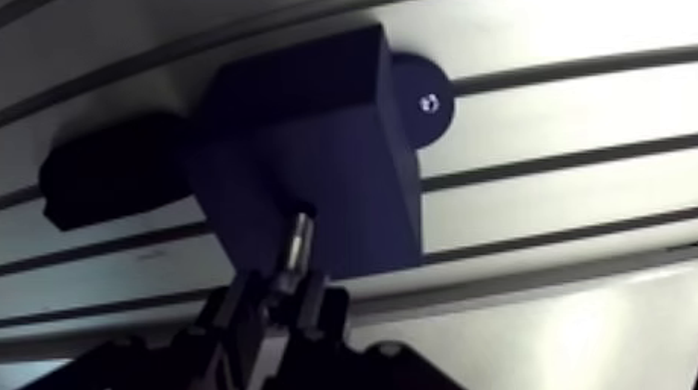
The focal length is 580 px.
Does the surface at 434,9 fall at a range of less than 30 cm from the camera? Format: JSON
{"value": true}
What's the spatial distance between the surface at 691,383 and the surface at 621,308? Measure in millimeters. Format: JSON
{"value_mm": 122}
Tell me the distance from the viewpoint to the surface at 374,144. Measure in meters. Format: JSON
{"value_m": 0.193}
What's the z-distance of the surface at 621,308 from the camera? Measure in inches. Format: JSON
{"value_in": 12.6}
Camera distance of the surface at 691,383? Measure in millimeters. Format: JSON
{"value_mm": 364}
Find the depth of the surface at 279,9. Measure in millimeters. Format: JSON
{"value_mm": 242}
